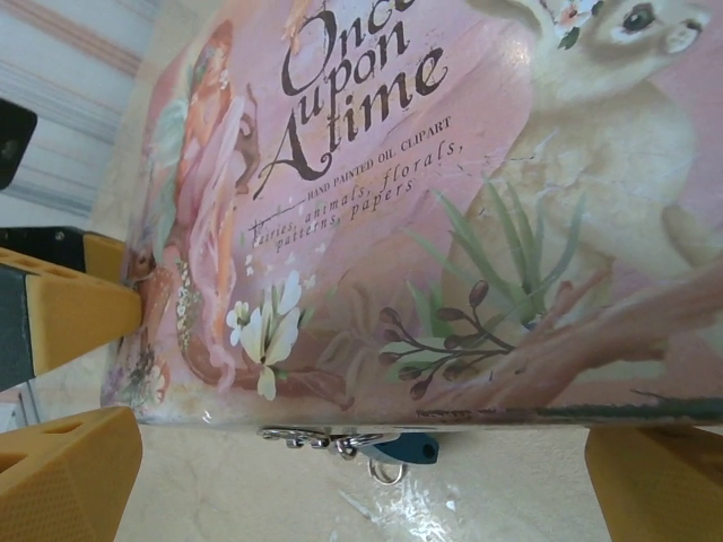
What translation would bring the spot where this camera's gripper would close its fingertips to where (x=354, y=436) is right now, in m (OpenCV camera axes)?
(-0.004, 0.010, 0.026)

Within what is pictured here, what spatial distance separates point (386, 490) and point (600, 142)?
0.159 metres

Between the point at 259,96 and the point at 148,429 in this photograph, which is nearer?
the point at 259,96

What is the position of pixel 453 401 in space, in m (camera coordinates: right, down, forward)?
(0.015, 0.022, 0.073)

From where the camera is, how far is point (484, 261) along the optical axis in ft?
0.246

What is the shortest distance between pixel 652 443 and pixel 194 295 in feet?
0.421

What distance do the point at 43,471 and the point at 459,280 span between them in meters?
0.074

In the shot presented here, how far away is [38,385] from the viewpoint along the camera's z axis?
1.957 feet

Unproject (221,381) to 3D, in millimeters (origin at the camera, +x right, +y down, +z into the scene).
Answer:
(-40, 31, 123)

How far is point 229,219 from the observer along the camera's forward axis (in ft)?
0.462

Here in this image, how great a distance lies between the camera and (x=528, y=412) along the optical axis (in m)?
0.064

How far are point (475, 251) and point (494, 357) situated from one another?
0.018 m

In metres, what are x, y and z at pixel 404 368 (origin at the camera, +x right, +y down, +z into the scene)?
(0.008, 0.018, 0.081)

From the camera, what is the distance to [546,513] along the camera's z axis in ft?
0.448

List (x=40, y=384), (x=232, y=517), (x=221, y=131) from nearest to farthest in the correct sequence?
(x=221, y=131) → (x=232, y=517) → (x=40, y=384)

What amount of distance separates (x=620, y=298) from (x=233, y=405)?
9.5cm

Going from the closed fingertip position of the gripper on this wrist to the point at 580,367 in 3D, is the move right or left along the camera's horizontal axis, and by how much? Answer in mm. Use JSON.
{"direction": "right", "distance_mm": 29}

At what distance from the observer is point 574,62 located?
0.234 ft

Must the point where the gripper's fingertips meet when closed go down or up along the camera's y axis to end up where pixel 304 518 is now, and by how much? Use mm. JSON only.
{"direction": "down", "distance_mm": 82}

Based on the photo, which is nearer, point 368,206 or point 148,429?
point 368,206

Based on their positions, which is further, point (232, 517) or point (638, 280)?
point (232, 517)

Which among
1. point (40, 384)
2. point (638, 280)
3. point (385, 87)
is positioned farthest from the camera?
point (40, 384)

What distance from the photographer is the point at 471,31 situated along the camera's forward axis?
3.47 inches

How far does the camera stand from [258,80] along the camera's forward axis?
149 mm

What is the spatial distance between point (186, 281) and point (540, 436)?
129 mm

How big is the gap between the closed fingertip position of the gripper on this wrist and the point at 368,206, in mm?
50

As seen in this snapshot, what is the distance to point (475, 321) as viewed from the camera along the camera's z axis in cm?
7.4
